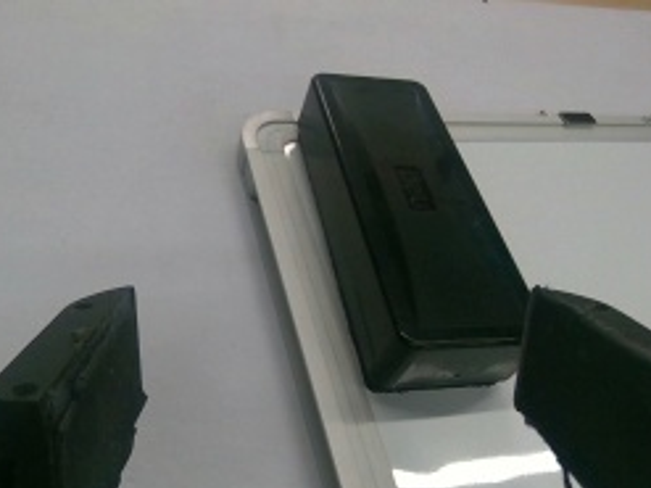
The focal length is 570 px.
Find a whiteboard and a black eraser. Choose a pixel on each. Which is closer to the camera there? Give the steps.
Whiteboard: at (633, 238), depth ~ 25.0 cm
Black eraser: at (409, 251), depth ~ 17.4 cm
Comparison: 17.4 < 25.0
Closer: black eraser
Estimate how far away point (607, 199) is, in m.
0.262
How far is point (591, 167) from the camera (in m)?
0.270
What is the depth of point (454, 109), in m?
0.291
